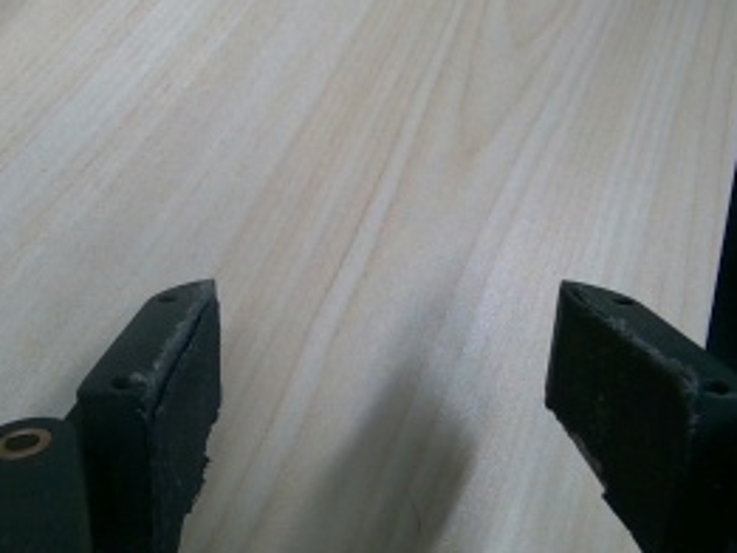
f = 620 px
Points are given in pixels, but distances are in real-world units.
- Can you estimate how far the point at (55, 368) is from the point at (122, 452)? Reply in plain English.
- Straight-line distance, the point at (122, 452) to the point at (55, 368): 0.050 metres.
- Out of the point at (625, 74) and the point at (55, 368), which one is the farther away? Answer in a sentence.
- Depth comparison of the point at (625, 74) and the point at (55, 368): the farther is the point at (625, 74).
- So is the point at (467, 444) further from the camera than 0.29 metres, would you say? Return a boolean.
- False
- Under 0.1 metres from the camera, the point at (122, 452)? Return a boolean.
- True
